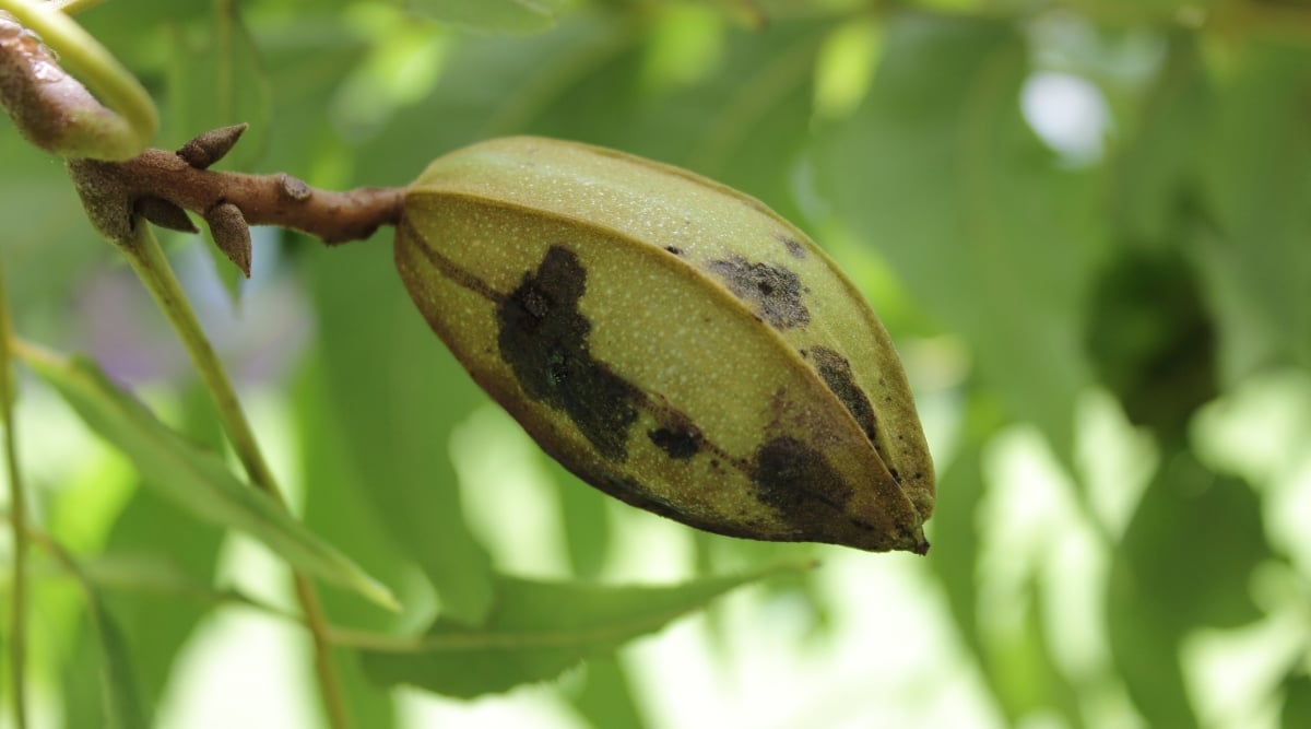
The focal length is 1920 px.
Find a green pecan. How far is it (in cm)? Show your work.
Location: (668, 342)
Endpoints: (412, 185), (931, 507)
Apparent size = √((931 - 412)² + (507 - 185)²) = 611 px
Real size ≈ 4.6 cm
Depth = focal length × real size / apparent size = 1920 × 4.6 / 611 = 14.5 cm
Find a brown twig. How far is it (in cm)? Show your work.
Location: (223, 198)
Endpoints: (73, 183), (399, 214)
Apparent size = √((399 - 73)² + (214 - 183)²) = 327 px
Real size ≈ 2.4 cm
Depth = focal length × real size / apparent size = 1920 × 2.4 / 327 = 14.1 cm
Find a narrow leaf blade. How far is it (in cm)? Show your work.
Location: (543, 632)
Endpoints: (369, 675), (806, 565)
Apparent size = √((806 - 369)² + (675 - 565)²) = 451 px
Real size ≈ 4.2 cm
Depth = focal length × real size / apparent size = 1920 × 4.2 / 451 = 17.9 cm
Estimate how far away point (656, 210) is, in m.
0.15
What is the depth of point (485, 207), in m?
0.15
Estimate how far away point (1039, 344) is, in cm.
24.7
